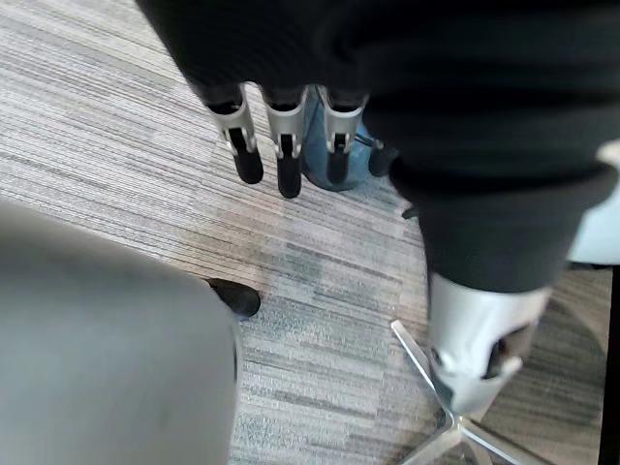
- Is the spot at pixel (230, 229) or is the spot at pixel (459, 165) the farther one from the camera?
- the spot at pixel (230, 229)
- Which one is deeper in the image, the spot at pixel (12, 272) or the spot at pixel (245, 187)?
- the spot at pixel (245, 187)
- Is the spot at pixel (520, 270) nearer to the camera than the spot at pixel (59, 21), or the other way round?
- the spot at pixel (520, 270)
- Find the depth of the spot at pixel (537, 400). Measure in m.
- ~0.663 metres
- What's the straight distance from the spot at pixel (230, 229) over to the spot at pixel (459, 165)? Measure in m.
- ~0.541 metres
